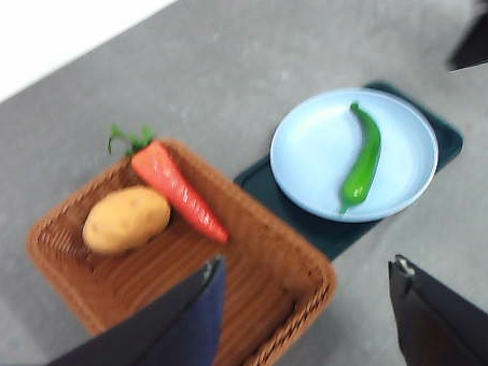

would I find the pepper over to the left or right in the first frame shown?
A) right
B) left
A)
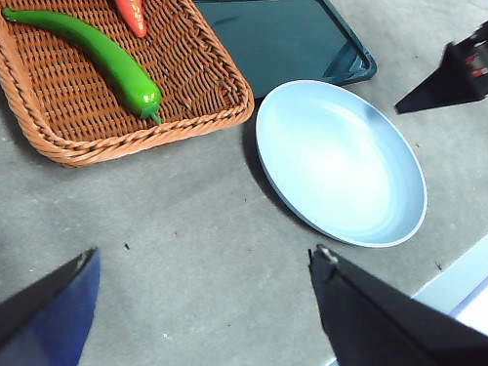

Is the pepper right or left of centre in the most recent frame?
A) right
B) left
B)
